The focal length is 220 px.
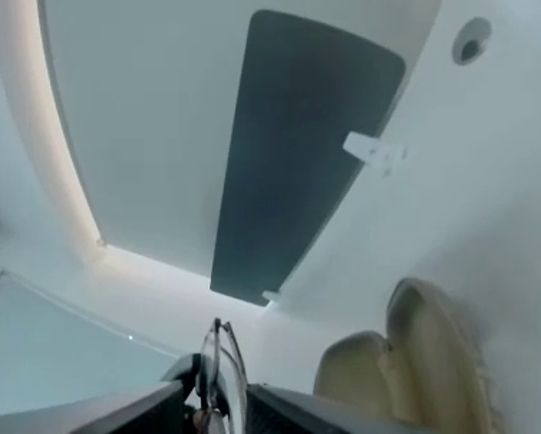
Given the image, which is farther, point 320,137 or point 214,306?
point 214,306

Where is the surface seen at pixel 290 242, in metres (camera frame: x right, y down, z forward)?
(0.052, 0.063, 0.567)

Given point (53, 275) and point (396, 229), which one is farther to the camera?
point (53, 275)

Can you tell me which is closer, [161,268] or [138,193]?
[138,193]

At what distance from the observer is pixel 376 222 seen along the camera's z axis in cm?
33.0

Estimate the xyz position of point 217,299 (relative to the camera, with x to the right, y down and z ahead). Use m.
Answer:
(-0.260, 0.414, 1.014)

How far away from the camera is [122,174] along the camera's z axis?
72.1 centimetres

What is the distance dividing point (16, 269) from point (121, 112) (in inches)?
49.05

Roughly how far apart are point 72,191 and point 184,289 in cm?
74.5

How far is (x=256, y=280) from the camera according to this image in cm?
69.3

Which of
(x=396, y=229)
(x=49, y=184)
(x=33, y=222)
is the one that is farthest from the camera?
(x=33, y=222)

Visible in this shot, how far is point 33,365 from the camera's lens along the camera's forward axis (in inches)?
18.03

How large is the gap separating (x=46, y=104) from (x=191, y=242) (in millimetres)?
819

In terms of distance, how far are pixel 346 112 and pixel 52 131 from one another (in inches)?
38.75

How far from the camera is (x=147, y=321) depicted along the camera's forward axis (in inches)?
32.63

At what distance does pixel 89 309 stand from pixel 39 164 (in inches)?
28.85

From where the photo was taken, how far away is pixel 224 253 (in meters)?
0.625

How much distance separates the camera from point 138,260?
1.043 m

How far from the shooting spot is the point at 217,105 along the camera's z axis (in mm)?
559

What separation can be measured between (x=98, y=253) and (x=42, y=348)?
24.49 inches

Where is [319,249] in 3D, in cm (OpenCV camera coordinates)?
(11.7, 7.4, 52.4)

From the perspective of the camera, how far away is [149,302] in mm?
901

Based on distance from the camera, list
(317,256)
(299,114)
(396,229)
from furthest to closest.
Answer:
1. (317,256)
2. (299,114)
3. (396,229)
